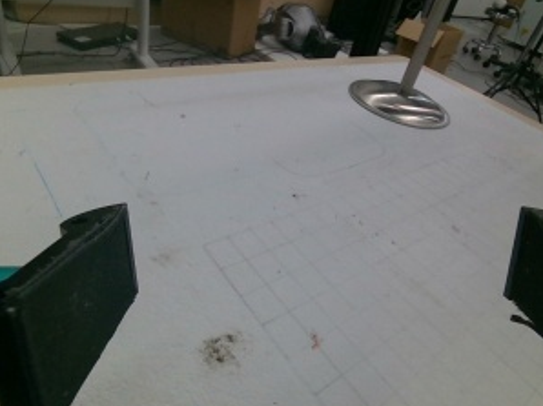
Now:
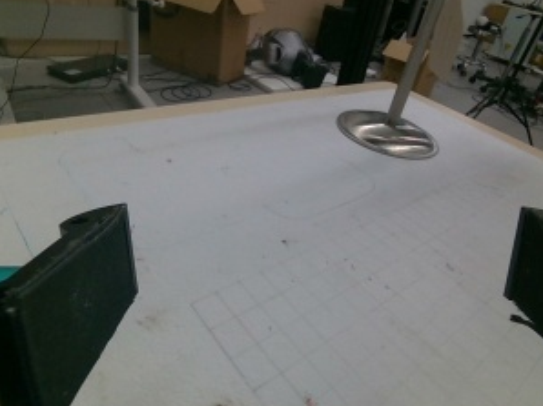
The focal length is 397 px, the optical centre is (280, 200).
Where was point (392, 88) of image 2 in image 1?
[405, 61]
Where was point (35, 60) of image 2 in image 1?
[45, 26]
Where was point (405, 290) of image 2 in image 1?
[411, 246]
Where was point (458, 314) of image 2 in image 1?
[461, 271]
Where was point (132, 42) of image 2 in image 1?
[142, 10]
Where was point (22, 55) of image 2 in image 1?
[32, 20]
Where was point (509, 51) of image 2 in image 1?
[525, 37]
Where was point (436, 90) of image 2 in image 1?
[449, 71]
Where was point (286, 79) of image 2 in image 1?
[297, 55]
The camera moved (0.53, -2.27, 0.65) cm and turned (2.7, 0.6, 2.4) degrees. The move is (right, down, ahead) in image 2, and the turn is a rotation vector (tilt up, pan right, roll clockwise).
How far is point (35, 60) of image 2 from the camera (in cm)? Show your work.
In image 1: (45, 26)
Lens distortion: small
Without the rotation = (45, 26) rotated by (-2.7, -0.6, -2.4) degrees = (37, 57)
Parallax in y = 57 - 60 = -3 px, too small to triangulate
Depth by eye ~ 214.2 cm
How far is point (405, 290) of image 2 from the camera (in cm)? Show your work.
In image 1: (411, 246)
Lens distortion: small
Without the rotation = (411, 246) rotated by (-2.7, -0.6, -2.4) degrees = (409, 259)
Parallax in y = 259 - 290 = -31 px
Pixels from centre = 259 - 200 = 59 px
Depth = (focal length * move down - pixels from centre * move ahead) / parallax = (397 * (-2.27) - 59 * 0.65) / (-31) = (-901.19 - 38.35) / (-31) = -939.54 / (-31) = 30.3 cm
